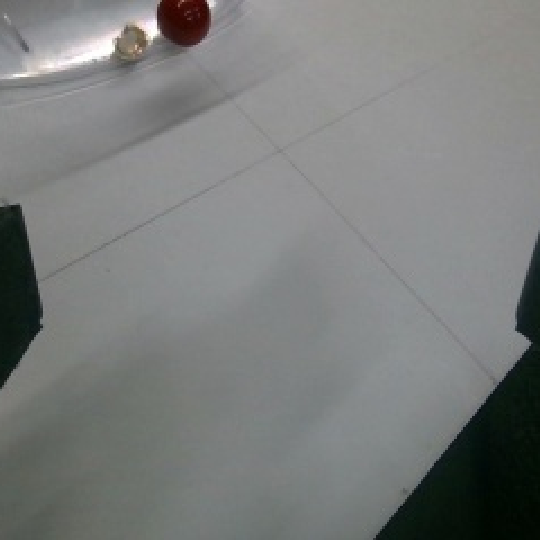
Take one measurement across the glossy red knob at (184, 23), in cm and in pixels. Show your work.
True span ≈ 1.6 cm
Endpoints: (158, 23), (210, 23)
Apparent span = 210 - 158 = 52 px
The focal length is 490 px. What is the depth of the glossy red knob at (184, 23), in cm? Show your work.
Depth = focal length × true span / apparent span = 490 × 1.6 / 52 = 15.1 cm
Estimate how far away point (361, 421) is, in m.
0.139
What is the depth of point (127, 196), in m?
0.155
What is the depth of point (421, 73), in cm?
22.5
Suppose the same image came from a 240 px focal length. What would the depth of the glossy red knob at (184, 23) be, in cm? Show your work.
Depth = focal length × true span / apparent span = 240 × 1.6 / 52 = 7.4 cm
